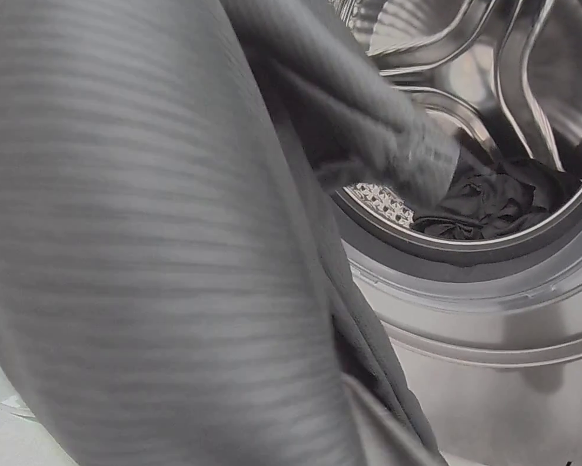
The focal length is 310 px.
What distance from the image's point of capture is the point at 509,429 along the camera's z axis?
26.4 cm

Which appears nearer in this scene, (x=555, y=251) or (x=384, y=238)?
(x=555, y=251)

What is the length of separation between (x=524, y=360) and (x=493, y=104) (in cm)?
33.1

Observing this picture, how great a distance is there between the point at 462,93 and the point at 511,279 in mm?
307

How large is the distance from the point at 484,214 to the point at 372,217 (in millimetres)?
125

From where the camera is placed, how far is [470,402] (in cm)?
28.8

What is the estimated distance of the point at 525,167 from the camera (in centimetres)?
29.5

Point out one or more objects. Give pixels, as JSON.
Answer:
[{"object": "garment", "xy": [126, 231]}]

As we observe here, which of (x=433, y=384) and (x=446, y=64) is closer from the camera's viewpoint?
(x=433, y=384)

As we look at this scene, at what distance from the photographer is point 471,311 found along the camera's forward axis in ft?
0.795

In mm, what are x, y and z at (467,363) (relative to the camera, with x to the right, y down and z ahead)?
(171, 129, 265)

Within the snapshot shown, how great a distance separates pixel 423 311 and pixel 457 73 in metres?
0.334

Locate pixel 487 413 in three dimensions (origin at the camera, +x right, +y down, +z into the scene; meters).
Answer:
(0.215, 0.201, 0.278)

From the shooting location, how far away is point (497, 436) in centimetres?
28.2

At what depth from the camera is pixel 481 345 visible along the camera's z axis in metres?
0.251

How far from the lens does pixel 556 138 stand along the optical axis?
33.1cm

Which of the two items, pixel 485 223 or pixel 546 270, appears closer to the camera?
pixel 546 270

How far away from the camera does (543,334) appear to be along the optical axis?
20.2 cm
